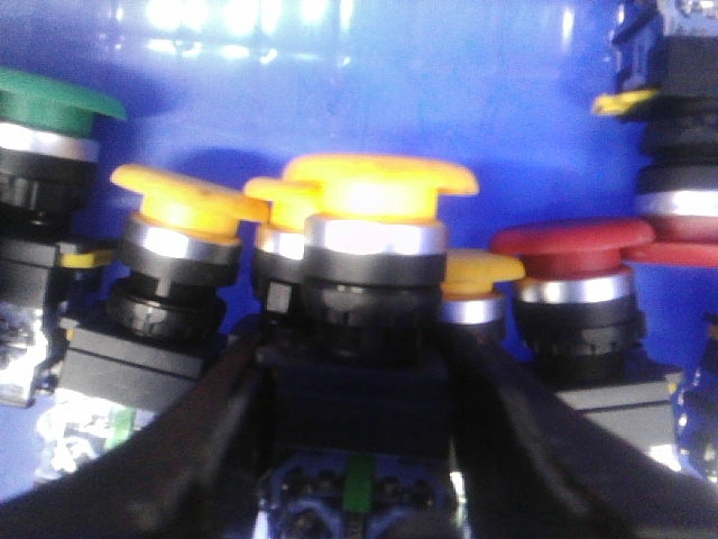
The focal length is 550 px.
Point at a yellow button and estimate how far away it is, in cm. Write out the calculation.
Pixel: (200, 208)
Edges: (180, 230), (195, 179)
Span in the image = √((195 − 180)² + (230 − 179)²) = 53 px
Physical span ≈ 1.2 cm
Distance = focal length × physical span ÷ span in the image = 550 × 1.2 ÷ 53 = 12.5 cm
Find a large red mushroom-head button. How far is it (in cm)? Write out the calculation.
Pixel: (557, 249)
Edges: (571, 220), (575, 276)
Span in the image = √((575 − 571)² + (276 − 220)²) = 56 px
Physical span ≈ 1.3 cm
Distance = focal length × physical span ÷ span in the image = 550 × 1.3 ÷ 56 = 12.8 cm
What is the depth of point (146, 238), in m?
0.127
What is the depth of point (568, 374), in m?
0.133
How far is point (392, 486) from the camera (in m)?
0.096
